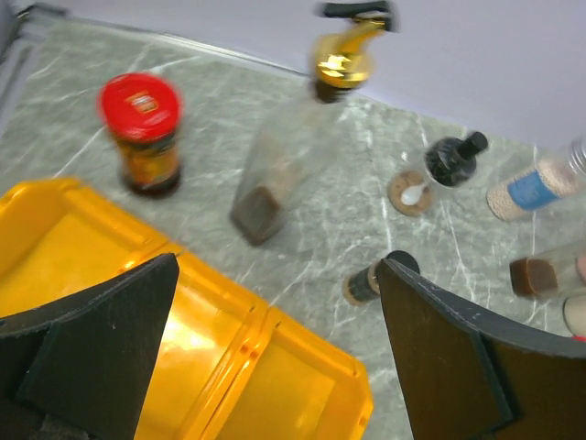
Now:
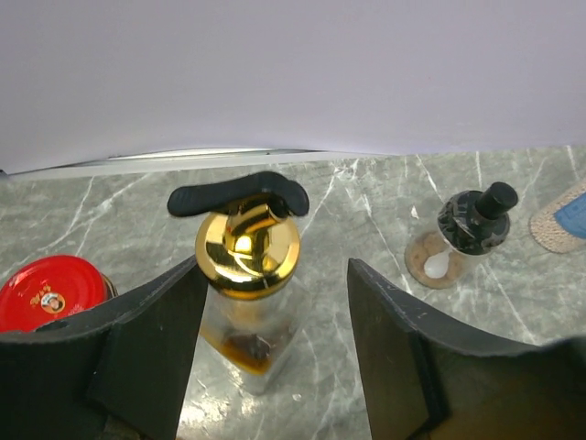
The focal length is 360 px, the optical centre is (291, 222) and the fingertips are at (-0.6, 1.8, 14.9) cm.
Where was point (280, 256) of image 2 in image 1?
[358, 70]
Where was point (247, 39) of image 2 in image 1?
out of view
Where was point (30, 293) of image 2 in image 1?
[127, 93]
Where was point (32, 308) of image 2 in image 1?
[125, 105]
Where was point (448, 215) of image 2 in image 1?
[434, 150]
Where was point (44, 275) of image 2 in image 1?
[141, 84]
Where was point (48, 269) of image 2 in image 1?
[145, 82]
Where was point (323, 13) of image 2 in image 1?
out of view
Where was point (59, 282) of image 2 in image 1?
[155, 91]
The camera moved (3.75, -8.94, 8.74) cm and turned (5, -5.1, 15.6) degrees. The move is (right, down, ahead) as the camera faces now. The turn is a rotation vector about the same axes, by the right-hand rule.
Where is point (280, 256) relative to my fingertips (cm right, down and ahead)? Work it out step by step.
Same point in image 1: (358, 70)
Lens distortion: small
With the camera's turn undone = (358, 70) rotated by (-5, 5.1, -15.6) degrees = (350, 87)
Shift in y = 87 − 256 = -169 px
Pixels from centre = 87 − 222 = -135 px
Depth = (focal length × move down − pixels from centre × move ahead) ÷ shift = (360 × (-8.94) − (-135) × 8.74) ÷ (-169) = (-3218.4 − (-1179.9)) ÷ (-169) = -2038.5 ÷ (-169) = 12.1 cm
Right of the camera = (x − centre x) × depth ÷ focal length = (280 − 291) × 12.1 ÷ 360 = -0.4 cm
Down from the camera = (y − centre y) × depth ÷ focal length = (256 − 222) × 12.1 ÷ 360 = 1.1 cm
From the fingertips = (right, down, depth) − fingertips = (-0.4, 1.1, 12.1) − (-0.6, 1.8, 14.9) = (0.2, -0.7, -2.8) cm
Would closing now pinch that exact spot? no
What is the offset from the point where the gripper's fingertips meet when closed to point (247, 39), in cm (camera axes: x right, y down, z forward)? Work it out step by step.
Same point in image 1: out of view, so can't triangulate
Depth ≈ 33.2 cm
Right of the camera = (x − centre x) × depth ÷ focal length = (247 − 291) × 33.2 ÷ 360 = -4.1 cm
Down from the camera = (y − centre y) × depth ÷ focal length = (39 − 222) × 33.2 ÷ 360 = -16.9 cm
From the fingertips = (right, down, depth) − fingertips = (-4.1, -16.9, 33.2) − (-0.6, 1.8, 14.9) = (-3.5, -18.7, 18.3) cm
Would closing now pinch that exact spot? no
